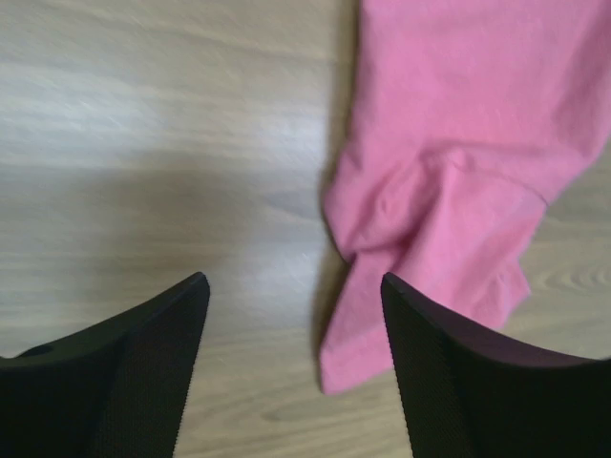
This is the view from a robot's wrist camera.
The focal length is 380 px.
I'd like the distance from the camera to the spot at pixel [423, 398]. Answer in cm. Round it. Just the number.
9
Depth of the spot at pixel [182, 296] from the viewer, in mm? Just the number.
118
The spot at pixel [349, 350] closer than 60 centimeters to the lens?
yep
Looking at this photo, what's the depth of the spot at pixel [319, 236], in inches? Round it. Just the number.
9
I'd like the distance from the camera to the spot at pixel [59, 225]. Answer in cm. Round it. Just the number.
17
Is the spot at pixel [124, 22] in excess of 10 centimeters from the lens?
yep
